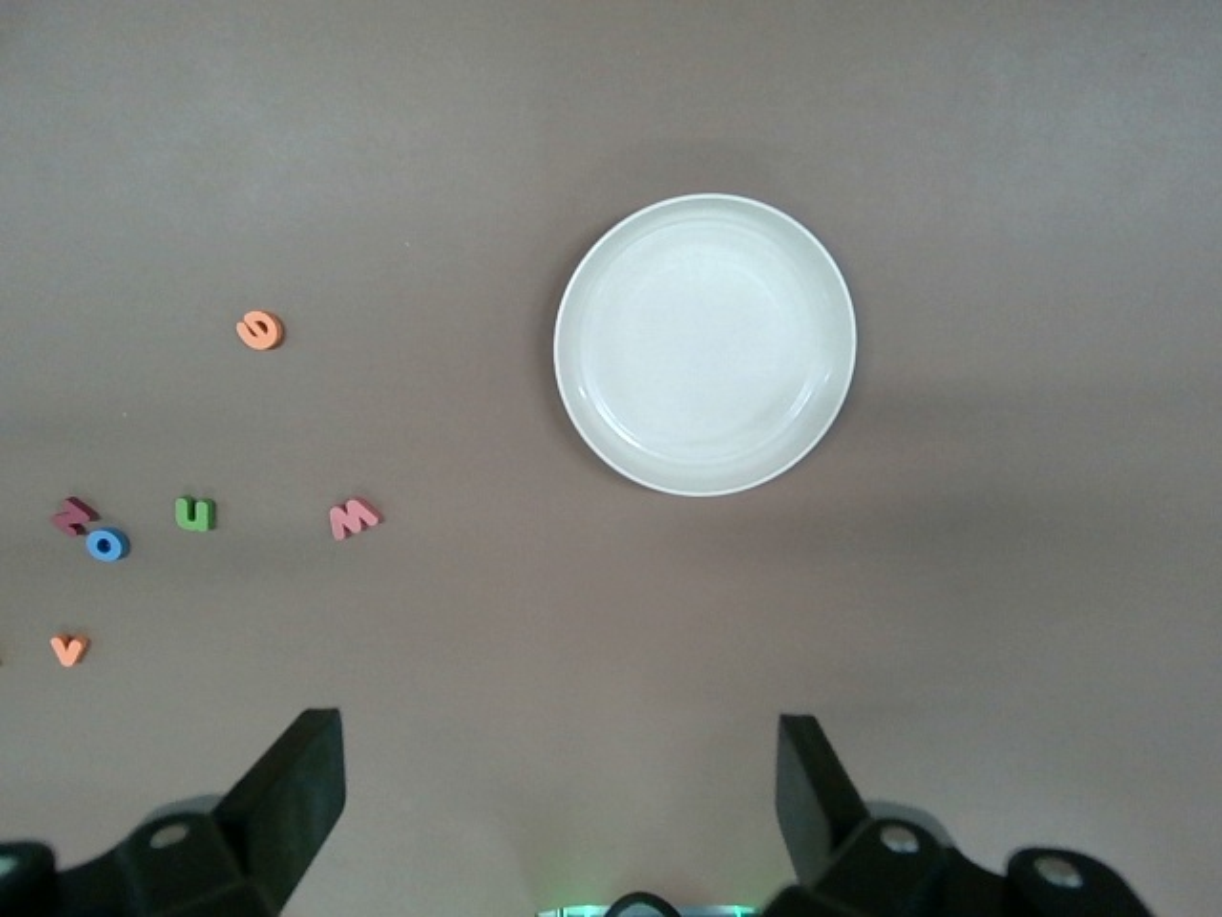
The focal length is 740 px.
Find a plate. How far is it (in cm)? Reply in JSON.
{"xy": [707, 329], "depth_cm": 49.9}
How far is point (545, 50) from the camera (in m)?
0.455
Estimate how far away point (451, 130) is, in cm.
46.7
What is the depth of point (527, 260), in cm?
49.0
